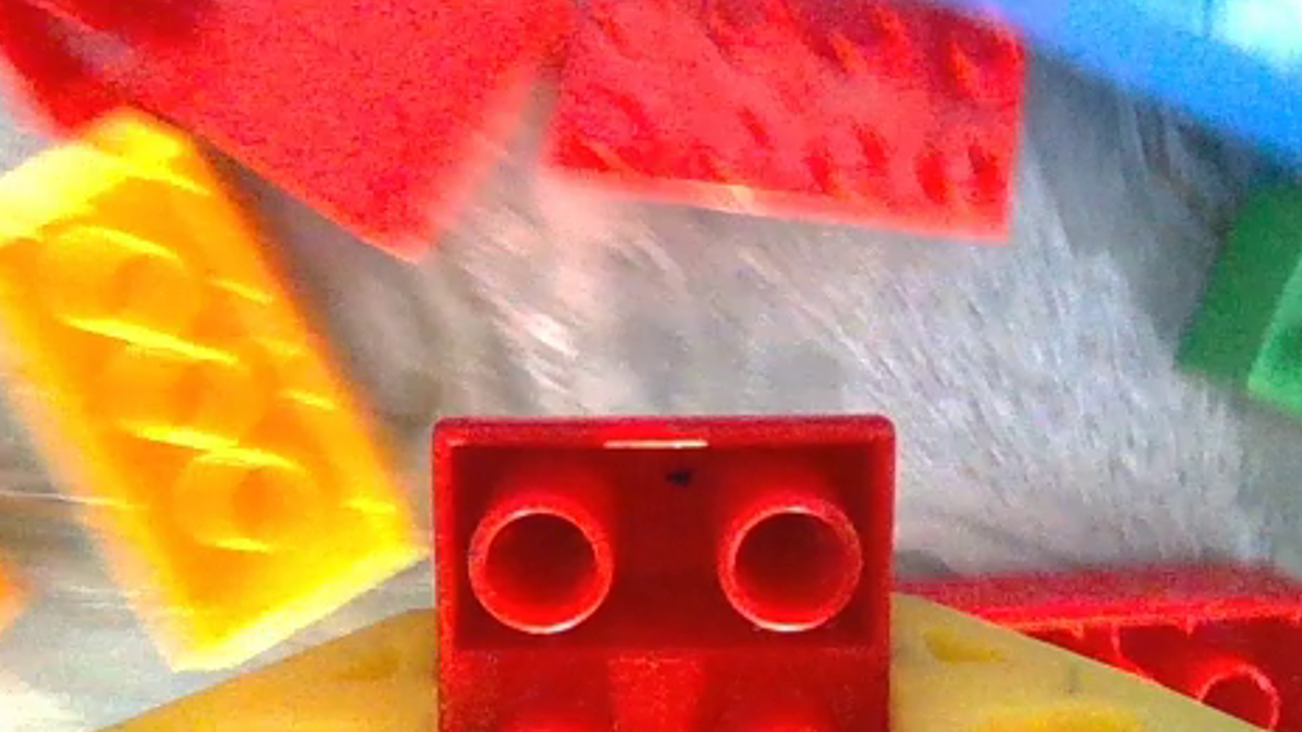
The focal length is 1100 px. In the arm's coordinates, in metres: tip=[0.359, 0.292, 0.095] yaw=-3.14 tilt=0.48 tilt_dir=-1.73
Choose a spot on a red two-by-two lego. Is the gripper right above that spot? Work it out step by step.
Red two-by-two lego: at (663, 652)
Spot straight below the gripper: (658, 662)
Offset right in the picture ≈ -0.002 m
Offset up in the picture ≈ 0.009 m
Picture right, in the arm's axes = (cos(yaw), sin(yaw)) = (cos(-3.14), sin(-3.14)) = (-1.000, -0.002)
Picture up, in the arm's axes = (-sin(yaw), cos(yaw)) = (0.002, -1.000)
Move = offset right * picture right + offset up * picture up = -0.002 * (-1.000, -0.002) + 0.009 * (0.002, -1.000) = (0.002, -0.009) m
Target = tip + move = (0.359, 0.292) + (0.002, -0.009) = (0.361, 0.283) m
Length of the move = sqrt(0.002^2 + (-0.009)^2) = 0.009 m
Lined up (within 0.02 m)? 0.009 < 0.02, so yes
